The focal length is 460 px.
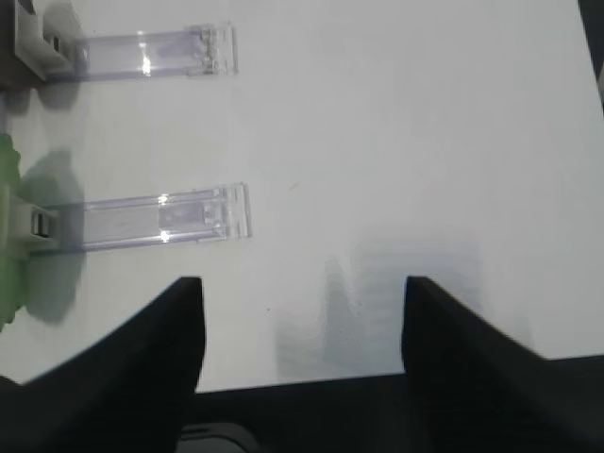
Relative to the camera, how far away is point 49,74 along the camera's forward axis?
0.336 m

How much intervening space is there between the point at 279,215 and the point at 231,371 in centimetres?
10.9

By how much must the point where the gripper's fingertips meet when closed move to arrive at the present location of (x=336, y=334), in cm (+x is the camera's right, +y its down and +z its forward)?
(2.2, 5.7, 18.7)

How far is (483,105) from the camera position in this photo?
346 millimetres

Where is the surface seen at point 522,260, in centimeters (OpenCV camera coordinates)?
(15.2, 3.4, 32.3)

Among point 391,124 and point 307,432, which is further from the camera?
point 391,124

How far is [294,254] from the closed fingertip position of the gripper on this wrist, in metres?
0.198

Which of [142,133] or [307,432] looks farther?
[142,133]

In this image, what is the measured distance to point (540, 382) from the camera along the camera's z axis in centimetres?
7.1

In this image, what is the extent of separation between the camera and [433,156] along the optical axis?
0.337 m

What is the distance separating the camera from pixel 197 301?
0.113m

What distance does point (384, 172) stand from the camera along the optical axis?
1.096 feet

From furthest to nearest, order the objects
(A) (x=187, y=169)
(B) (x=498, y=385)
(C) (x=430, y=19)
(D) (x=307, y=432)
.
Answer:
1. (C) (x=430, y=19)
2. (A) (x=187, y=169)
3. (D) (x=307, y=432)
4. (B) (x=498, y=385)

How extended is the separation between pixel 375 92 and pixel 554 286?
0.187 meters

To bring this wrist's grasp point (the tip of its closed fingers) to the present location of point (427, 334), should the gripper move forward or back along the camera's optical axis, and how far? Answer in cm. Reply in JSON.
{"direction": "back", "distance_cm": 2.1}

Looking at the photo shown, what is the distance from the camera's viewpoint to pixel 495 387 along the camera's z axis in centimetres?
7.1

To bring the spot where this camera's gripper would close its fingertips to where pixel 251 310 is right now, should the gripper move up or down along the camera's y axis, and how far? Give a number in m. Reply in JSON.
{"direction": "down", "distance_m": 0.042}

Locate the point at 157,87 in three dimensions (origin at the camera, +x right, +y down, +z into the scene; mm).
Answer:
(-110, -93, 344)

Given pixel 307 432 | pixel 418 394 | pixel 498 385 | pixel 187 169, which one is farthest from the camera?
pixel 187 169

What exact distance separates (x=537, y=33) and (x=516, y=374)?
359mm

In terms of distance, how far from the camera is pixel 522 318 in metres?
0.315

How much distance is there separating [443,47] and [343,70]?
0.259ft

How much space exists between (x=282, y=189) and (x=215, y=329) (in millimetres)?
107

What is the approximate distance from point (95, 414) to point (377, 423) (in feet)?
0.915

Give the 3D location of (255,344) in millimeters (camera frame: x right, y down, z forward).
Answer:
(-33, 88, 307)

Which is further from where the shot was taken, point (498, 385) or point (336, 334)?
point (336, 334)

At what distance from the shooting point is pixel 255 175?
0.331m
